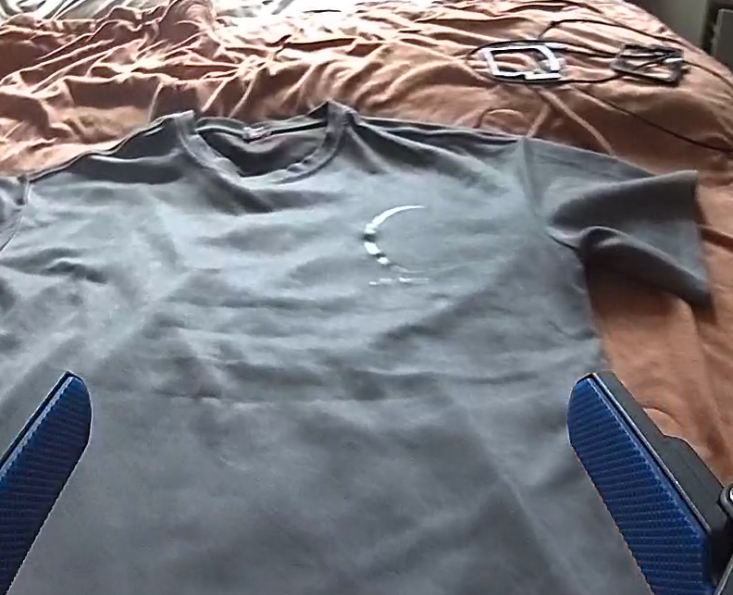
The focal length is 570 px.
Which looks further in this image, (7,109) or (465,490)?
(7,109)

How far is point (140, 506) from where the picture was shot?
0.932ft

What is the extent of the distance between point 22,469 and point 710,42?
1679 millimetres

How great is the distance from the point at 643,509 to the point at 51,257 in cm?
47.4

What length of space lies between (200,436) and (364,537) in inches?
4.32

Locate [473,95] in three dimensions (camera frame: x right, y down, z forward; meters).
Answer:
(0.118, -0.215, 0.608)

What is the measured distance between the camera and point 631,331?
1.177 feet

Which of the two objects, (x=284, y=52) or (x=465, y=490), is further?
(x=284, y=52)

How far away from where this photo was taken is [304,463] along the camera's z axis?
306mm

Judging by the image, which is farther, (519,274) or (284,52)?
(284,52)

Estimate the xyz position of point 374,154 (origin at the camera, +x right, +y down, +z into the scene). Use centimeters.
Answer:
(0.8, -13.4, 54.7)

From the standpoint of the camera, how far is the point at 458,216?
0.47 meters

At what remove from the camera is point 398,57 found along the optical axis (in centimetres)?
66.3

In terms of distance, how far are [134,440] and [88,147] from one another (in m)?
0.41

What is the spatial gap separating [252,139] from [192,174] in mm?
76

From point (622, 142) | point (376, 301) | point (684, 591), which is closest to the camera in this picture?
point (684, 591)

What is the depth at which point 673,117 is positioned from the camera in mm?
539

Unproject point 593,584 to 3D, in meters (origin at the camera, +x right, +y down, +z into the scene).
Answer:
(0.106, 0.137, 0.240)

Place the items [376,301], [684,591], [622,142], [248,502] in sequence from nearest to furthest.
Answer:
[684,591]
[248,502]
[376,301]
[622,142]

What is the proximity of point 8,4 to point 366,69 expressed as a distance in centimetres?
82.9

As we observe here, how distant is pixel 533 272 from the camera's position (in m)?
0.41

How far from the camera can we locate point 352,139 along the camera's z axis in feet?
1.84

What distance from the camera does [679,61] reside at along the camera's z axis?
605 mm
